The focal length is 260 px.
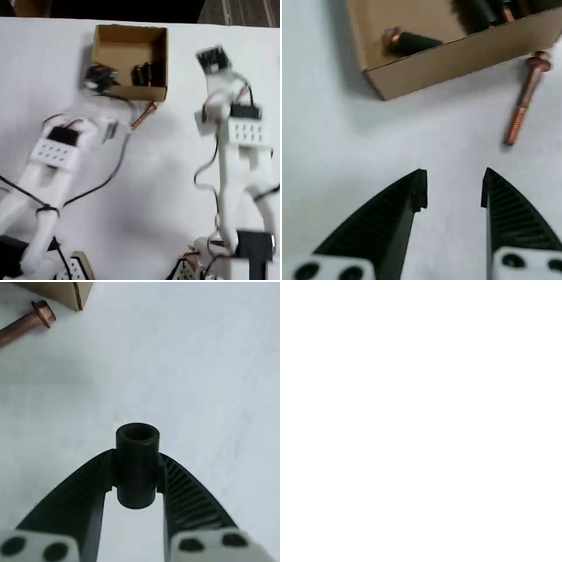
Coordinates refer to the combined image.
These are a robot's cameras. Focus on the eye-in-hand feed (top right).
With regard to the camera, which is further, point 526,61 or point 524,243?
point 526,61

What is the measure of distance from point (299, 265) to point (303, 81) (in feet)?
0.674

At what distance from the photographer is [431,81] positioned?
21.3cm

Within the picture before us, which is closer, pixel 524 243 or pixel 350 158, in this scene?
pixel 524 243

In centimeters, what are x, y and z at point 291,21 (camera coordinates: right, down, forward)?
(-12.7, -11.6, 26.7)

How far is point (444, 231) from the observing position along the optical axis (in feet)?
0.634

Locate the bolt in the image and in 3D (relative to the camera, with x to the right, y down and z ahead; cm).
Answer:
(527,97), at (8.2, -3.4, 20.1)

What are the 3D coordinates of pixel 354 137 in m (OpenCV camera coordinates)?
(-0.056, -0.002, 0.224)

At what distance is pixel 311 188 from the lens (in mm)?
218

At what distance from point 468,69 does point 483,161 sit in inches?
2.98

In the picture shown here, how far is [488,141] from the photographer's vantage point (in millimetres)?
205

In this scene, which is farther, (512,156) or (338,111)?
(338,111)

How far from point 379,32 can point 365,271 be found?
0.218 m

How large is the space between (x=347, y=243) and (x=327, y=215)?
13.5 cm

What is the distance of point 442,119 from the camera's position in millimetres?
216

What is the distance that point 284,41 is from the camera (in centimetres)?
26.1

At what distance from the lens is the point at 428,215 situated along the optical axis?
198mm

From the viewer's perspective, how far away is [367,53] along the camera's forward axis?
215 mm
